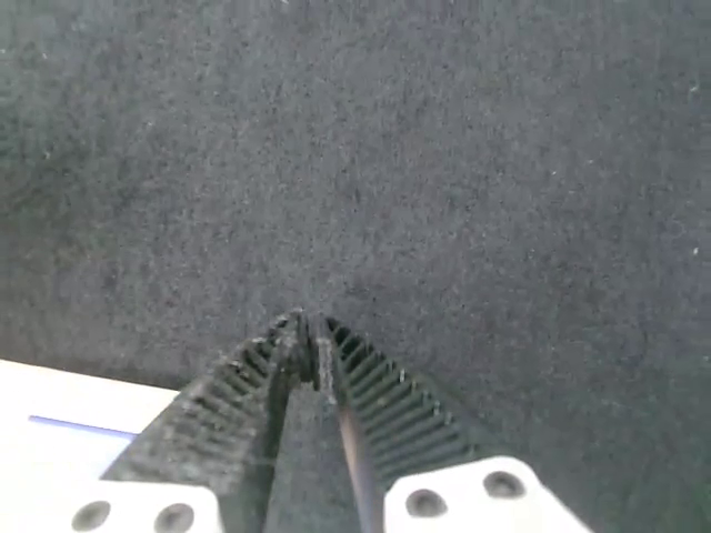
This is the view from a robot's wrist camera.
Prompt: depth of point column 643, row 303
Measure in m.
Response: The camera is 0.150 meters from point column 643, row 303.

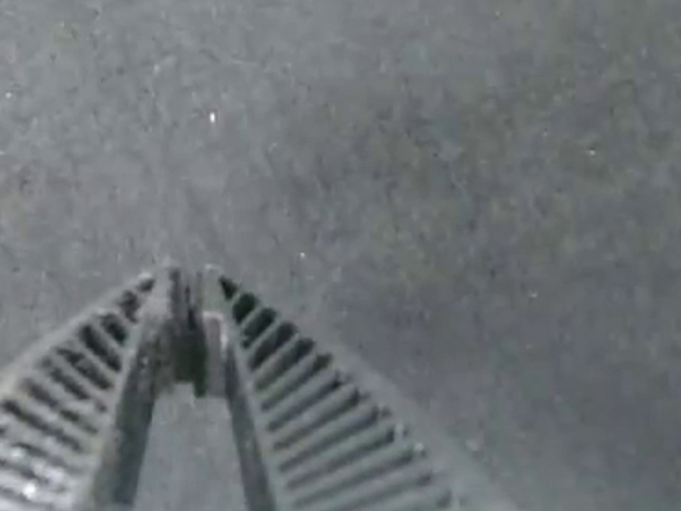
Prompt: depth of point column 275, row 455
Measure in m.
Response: The camera is 0.094 meters from point column 275, row 455.

